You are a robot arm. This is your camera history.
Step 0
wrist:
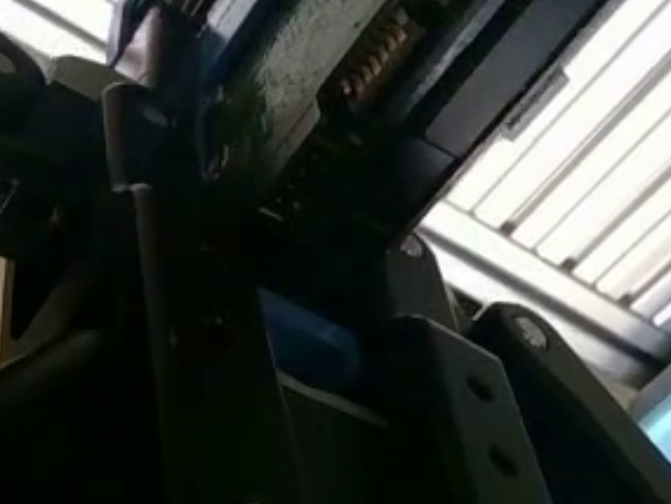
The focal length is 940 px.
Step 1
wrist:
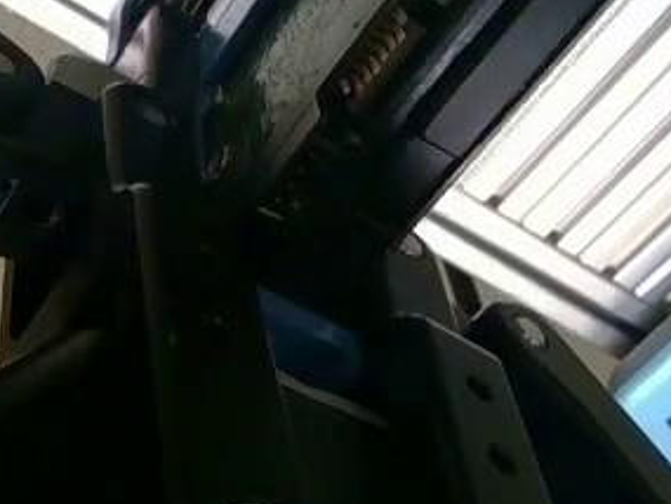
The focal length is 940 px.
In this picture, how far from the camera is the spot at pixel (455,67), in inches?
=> It's roughly 4.2 in from the lens.
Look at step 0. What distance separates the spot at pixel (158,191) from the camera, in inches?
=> 4.0 in from the camera.
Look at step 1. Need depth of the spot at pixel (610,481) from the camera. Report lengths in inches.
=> It's roughly 4.2 in from the lens.
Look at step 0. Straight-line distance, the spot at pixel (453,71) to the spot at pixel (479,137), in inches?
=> ~0.4 in
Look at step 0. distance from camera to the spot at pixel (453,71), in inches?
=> It's about 4.3 in away.
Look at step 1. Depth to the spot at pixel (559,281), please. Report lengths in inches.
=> The spot at pixel (559,281) sits about 20.1 in away.
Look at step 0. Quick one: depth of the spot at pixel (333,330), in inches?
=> 4.5 in from the camera.
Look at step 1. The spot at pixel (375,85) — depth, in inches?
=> About 4.3 in from the camera.
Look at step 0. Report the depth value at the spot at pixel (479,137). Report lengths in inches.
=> Looks like 4.5 in.
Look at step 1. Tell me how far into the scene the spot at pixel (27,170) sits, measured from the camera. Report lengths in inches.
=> I'd estimate 4.1 in.
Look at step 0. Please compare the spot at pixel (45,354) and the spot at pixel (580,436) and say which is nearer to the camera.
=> The spot at pixel (45,354) is nearer.
